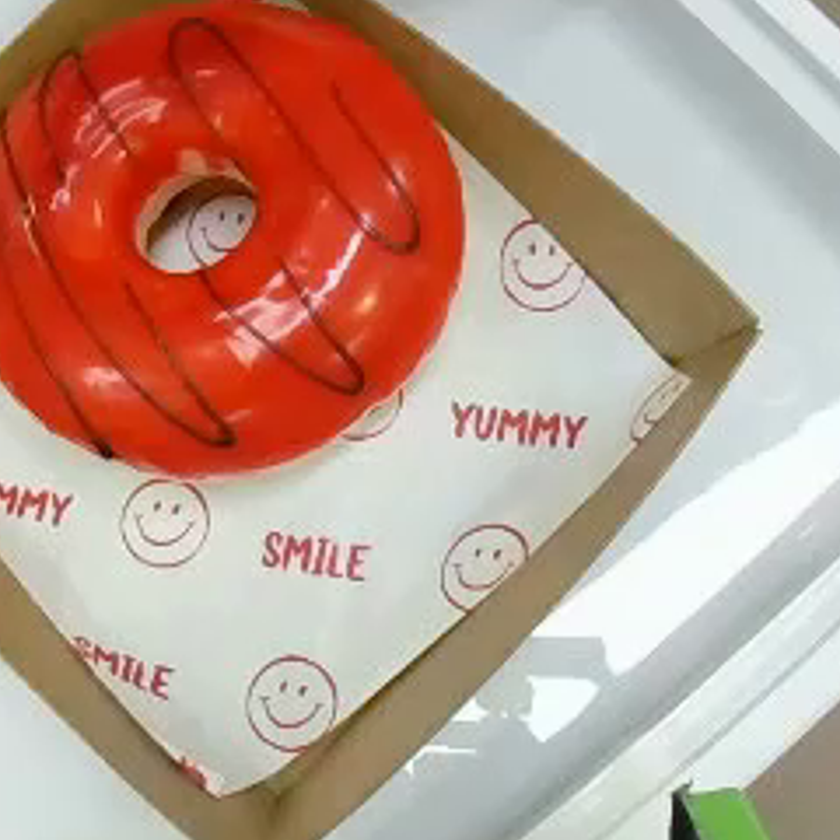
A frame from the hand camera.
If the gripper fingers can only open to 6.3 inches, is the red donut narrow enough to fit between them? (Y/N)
Y
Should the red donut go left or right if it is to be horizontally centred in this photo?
right
